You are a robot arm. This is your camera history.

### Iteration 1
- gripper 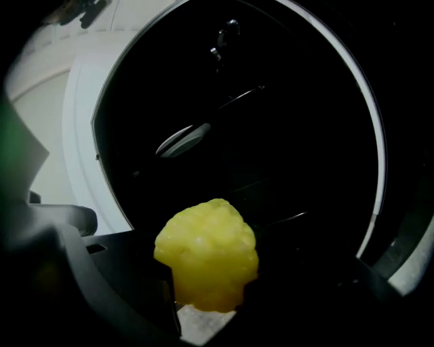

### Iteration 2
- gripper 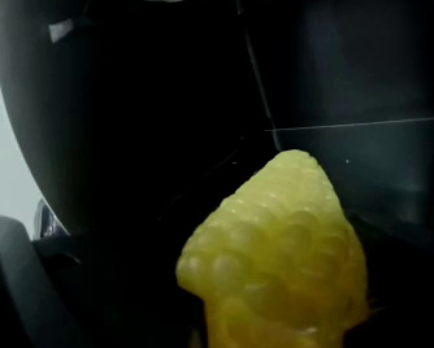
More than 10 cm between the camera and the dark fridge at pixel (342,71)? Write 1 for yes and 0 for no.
1
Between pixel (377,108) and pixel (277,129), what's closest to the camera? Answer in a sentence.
That's pixel (377,108).
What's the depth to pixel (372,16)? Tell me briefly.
Roughly 12.5 cm from the viewpoint.
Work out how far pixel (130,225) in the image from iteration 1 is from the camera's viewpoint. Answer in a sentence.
Its depth is about 15.9 cm.
